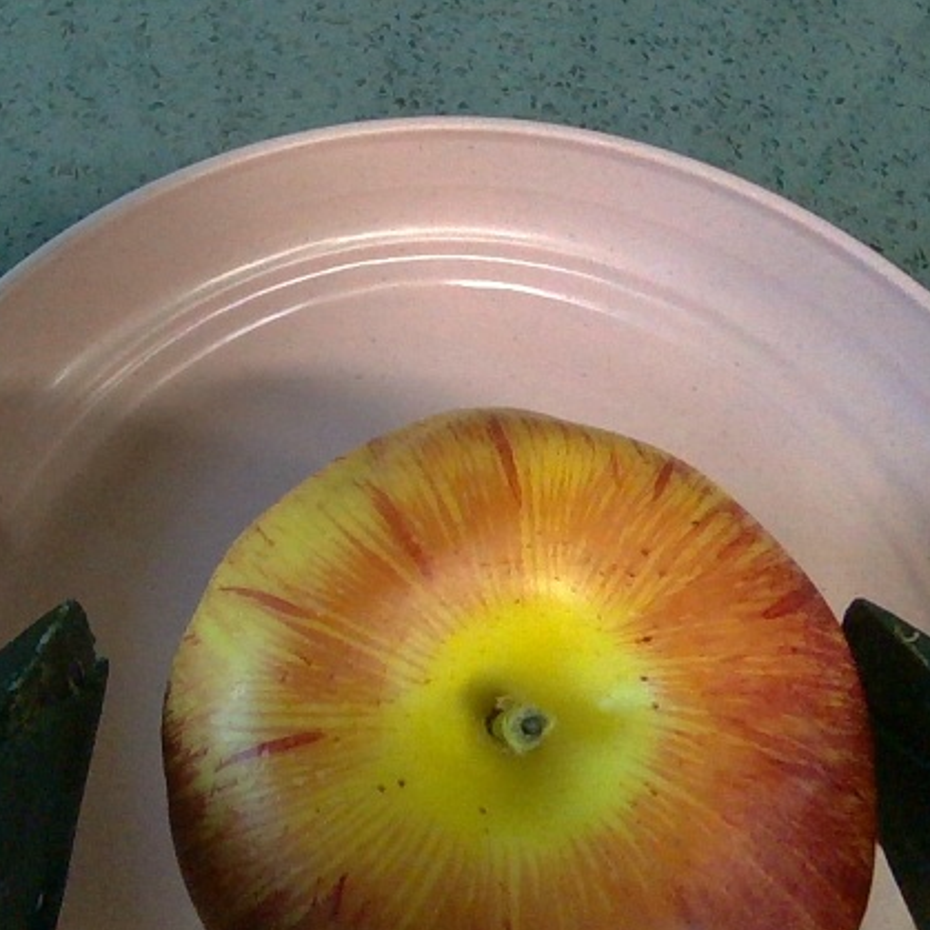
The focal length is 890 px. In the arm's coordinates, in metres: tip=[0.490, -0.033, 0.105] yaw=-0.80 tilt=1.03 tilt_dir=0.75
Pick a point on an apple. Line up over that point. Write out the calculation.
Apple: pixel (522, 715)
Spot straight below the gripper: (447, 614)
Offset right in the picture ≈ 0.002 m
Offset up in the picture ≈ -0.016 m
Picture right, in the arm's axes = (cos(yaw), sin(yaw)) = (cos(-0.80), sin(-0.80)) = (0.697, -0.717)
Picture up, in the arm's axes = (-sin(yaw), cos(yaw)) = (0.717, 0.697)
Move = offset right × picture right + offset up × picture up = 0.002 × (0.697, -0.717) + (-0.016) × (0.717, 0.697) = (-0.010, -0.013) m
New position = tip + move = (0.490, -0.033) + (-0.010, -0.013) = (0.480, -0.046) m
Distance to move = √((-0.010)² + (-0.013)²) = 0.016 m
Lined up already (within 0.02 m)? 0.016 < 0.02, so yes
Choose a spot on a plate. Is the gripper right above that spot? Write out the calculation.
Plate: pixel (329, 305)
Spot straight below the gripper: (447, 614)
Offset right in the picture ≈ -0.015 m
Offset up in the picture ≈ 0.065 m
Picture right, in the arm's axes = (cos(yaw), sin(yaw)) = (cos(-0.80), sin(-0.80)) = (0.697, -0.717)
Picture up, in the arm's axes = (-sin(yaw), cos(yaw)) = (0.717, 0.697)
Move = offset right × picture right + offset up × picture up = -0.015 × (0.697, -0.717) + 0.065 × (0.717, 0.697) = (0.036, 0.056) m
New position = tip + move = (0.490, -0.033) + (0.036, 0.056) = (0.526, 0.023) m
Distance to move = √(0.036² + 0.056²) = 0.067 m
Lined up (within 0.02 m)? 0.067 ≥ 0.02, so no
